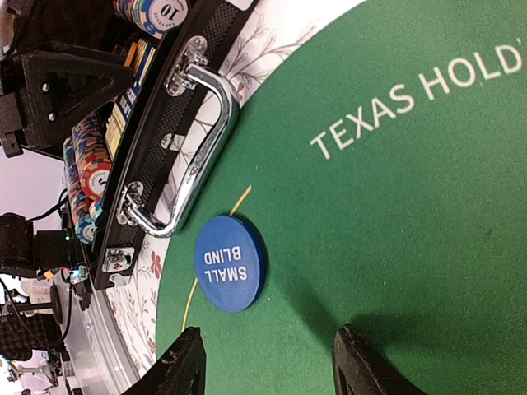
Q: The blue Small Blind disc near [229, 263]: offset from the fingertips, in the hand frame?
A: 0.7 in left, 0.1 in up and 1.7 in forward in the hand's frame.
